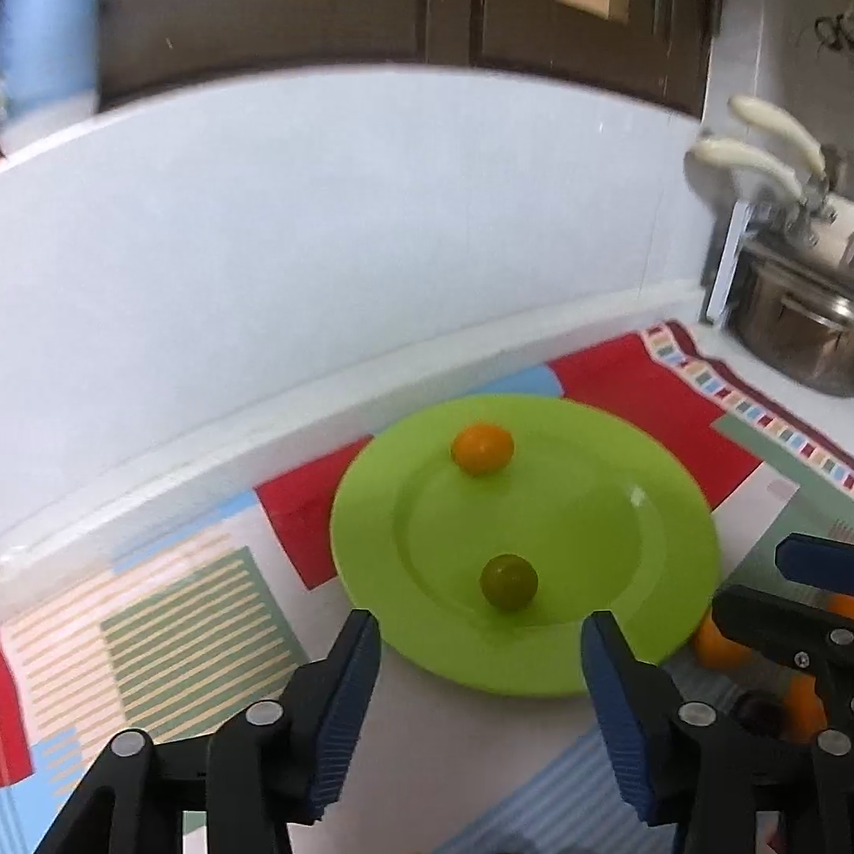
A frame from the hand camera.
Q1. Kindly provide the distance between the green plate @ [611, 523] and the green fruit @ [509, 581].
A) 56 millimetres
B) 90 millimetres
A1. B)

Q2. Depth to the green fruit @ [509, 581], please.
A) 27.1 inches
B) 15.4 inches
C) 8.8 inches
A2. C)

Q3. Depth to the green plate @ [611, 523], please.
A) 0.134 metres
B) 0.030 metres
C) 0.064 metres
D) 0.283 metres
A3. D)

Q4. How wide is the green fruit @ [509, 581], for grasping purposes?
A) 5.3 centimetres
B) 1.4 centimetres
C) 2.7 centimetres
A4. C)

